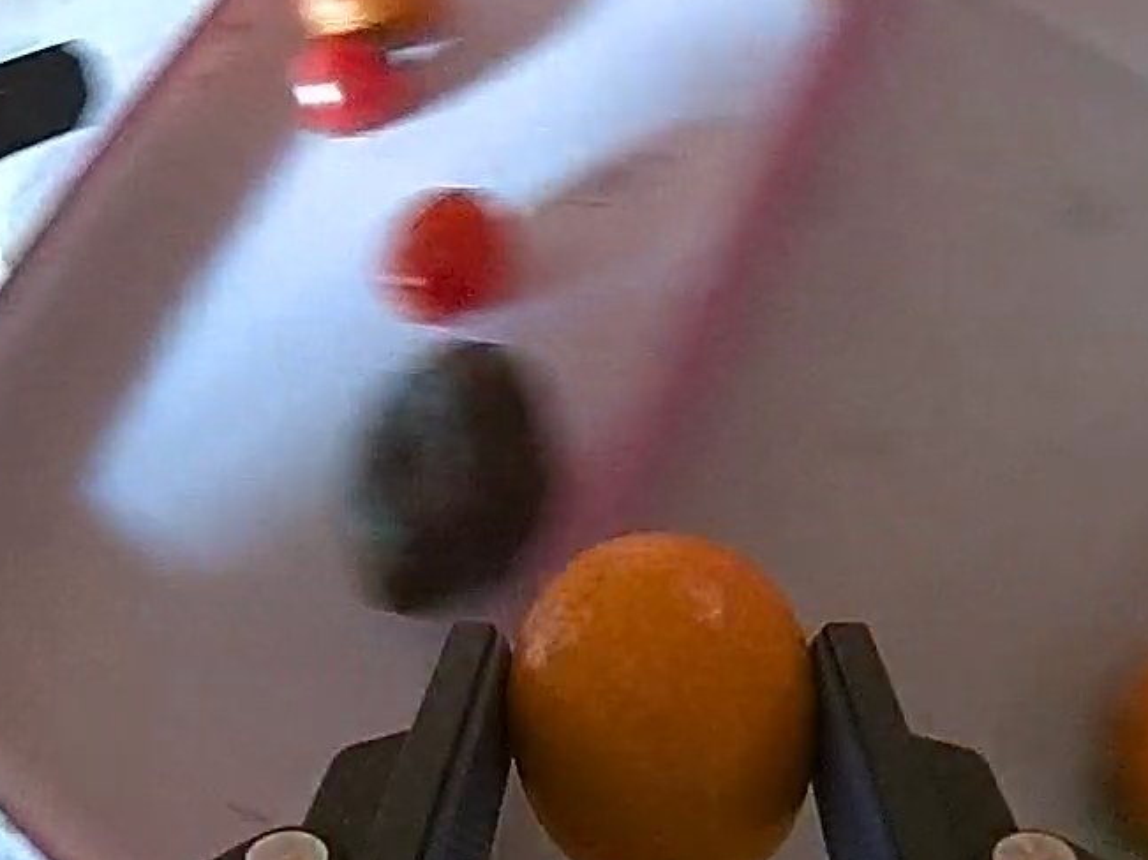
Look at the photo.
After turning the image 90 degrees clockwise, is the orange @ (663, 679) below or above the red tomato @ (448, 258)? below
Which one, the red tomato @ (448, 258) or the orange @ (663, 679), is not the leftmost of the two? the orange
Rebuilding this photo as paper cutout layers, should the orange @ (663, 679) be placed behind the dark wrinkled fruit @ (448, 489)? no
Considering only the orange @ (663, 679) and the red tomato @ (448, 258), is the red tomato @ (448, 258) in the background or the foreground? the background
